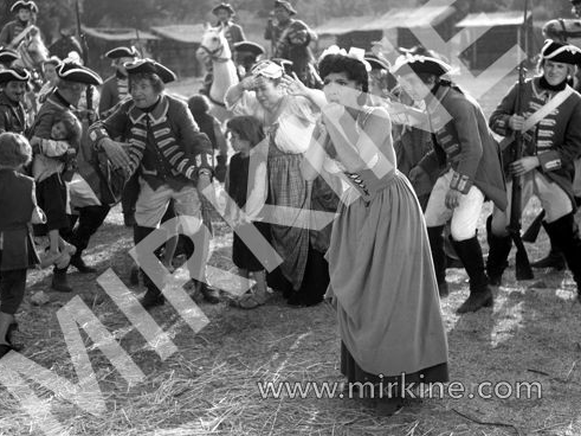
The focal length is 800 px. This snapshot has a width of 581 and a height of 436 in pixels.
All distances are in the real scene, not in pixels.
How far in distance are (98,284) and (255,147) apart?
1.89 m

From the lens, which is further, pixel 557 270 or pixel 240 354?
pixel 557 270

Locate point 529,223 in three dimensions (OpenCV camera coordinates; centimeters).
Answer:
(248, 6, 842)

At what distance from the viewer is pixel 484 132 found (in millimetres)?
5579

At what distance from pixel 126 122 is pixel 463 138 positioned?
2469 mm

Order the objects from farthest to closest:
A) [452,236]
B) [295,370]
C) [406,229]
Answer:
1. [452,236]
2. [295,370]
3. [406,229]

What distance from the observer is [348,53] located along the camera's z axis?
4385mm

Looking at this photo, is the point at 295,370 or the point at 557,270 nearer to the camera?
the point at 295,370

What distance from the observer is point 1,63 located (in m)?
9.19

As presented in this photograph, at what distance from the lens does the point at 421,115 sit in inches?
245

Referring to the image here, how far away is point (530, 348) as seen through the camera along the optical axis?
5.23 meters

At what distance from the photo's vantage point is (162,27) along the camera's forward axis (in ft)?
129

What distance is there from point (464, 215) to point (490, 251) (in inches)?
37.9

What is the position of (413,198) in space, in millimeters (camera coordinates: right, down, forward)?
(642, -102, 4216)

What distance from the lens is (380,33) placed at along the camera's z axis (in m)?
37.3

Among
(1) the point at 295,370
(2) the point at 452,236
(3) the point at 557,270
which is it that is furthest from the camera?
(3) the point at 557,270

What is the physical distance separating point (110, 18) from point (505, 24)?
20575mm

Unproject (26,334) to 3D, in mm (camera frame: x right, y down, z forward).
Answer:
(-1853, 819, 5570)

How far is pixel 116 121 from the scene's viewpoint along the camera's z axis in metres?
6.00

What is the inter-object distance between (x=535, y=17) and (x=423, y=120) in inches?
1225

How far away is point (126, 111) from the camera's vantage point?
5994 mm

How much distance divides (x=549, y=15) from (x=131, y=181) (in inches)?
1256

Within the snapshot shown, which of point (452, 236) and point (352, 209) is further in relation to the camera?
point (452, 236)
